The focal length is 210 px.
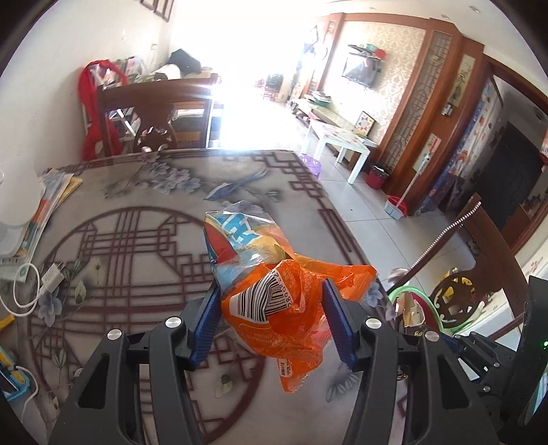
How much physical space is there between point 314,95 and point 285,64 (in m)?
1.609

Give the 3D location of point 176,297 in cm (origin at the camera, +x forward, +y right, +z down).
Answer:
(26.8, -13.9, 9.5)

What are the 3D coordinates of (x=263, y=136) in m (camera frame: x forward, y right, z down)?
(2.526, -0.135, -1.220)

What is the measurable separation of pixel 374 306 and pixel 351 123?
3098mm

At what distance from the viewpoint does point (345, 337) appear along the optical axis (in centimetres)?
7.2

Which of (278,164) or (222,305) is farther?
(278,164)

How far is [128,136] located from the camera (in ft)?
2.443

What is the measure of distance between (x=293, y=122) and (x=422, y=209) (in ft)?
8.025

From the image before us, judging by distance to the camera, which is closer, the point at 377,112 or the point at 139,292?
the point at 139,292

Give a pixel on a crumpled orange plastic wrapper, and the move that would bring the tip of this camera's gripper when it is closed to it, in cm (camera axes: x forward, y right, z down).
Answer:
[274, 318], offset (-3.5, 0.0, 0.8)

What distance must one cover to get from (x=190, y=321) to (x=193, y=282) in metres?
0.233

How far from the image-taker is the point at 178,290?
0.904ft

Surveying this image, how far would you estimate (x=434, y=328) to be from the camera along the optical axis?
42.7cm

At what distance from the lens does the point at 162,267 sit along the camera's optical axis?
0.958ft

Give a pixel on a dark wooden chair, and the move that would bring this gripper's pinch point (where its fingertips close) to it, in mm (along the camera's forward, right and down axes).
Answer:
(154, 113), offset (399, -390, -419)

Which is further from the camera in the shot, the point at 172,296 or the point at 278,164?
the point at 278,164

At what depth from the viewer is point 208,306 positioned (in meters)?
0.089

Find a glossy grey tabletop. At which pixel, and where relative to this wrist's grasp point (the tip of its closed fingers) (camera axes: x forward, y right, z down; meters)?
(144, 240), offset (0.184, -0.224, -0.019)

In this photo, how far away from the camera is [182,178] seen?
0.447 m

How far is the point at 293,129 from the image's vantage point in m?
2.956
